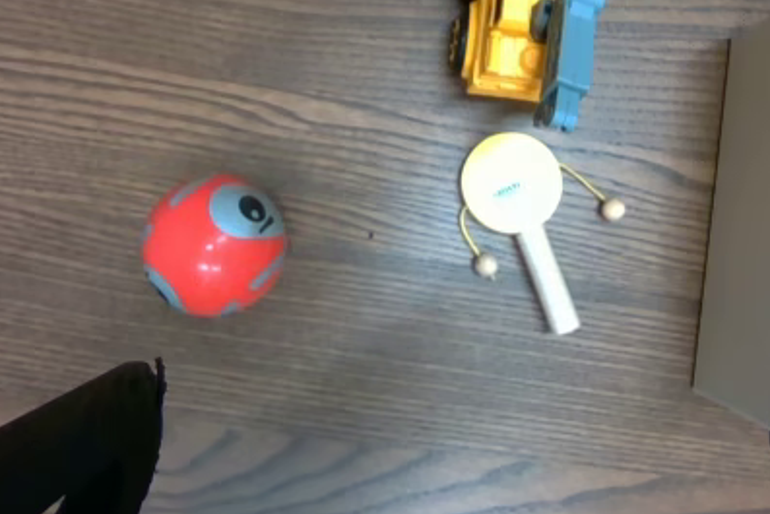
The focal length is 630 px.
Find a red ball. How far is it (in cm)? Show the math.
Location: (212, 239)
Edges: (193, 183), (235, 310)
Apparent size = sqrt((235 - 193)^2 + (310 - 183)^2) = 134 px
True size ≈ 5.5 cm
Depth = focal length * true size / apparent size = 630 * 5.5 / 134 = 25.9 cm
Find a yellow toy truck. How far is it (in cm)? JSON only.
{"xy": [522, 28], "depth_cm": 27.1}
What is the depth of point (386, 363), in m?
0.31
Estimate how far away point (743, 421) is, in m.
0.33
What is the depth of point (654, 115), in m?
0.34
